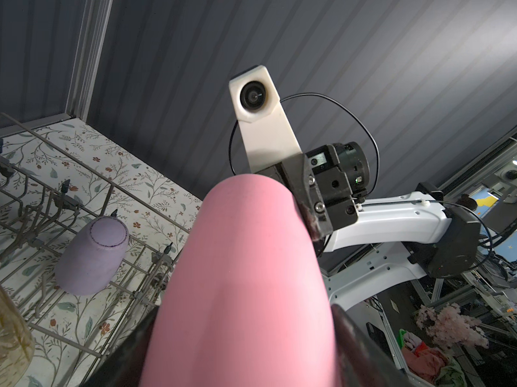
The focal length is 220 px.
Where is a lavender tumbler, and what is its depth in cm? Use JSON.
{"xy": [90, 260], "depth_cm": 28.4}
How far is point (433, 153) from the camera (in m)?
0.592
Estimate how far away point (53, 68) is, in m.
0.528
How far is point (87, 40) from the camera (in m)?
0.555
